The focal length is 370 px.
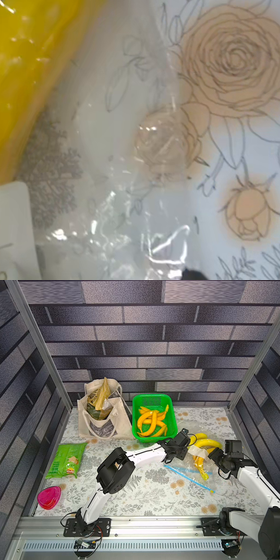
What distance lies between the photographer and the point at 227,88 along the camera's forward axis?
0.528 ft

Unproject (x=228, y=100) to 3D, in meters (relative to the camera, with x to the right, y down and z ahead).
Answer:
(0.034, -0.016, 0.161)

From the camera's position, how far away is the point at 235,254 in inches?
6.63

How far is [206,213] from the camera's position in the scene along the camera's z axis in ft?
0.552

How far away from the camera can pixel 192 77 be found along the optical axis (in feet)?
0.532

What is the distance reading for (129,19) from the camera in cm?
16.3

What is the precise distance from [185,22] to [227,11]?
1.7cm

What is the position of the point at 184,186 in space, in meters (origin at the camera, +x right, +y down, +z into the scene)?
(0.016, 0.017, 0.168)

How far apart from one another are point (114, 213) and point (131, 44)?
7.1cm

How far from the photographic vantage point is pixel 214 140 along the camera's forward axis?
16.4 cm

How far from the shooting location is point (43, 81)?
13.1 centimetres

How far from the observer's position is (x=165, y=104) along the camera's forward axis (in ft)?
0.541

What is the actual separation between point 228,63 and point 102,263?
0.100 m

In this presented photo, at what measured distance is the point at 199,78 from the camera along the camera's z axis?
162 millimetres

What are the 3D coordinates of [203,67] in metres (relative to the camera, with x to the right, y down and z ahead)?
(0.025, -0.029, 0.161)
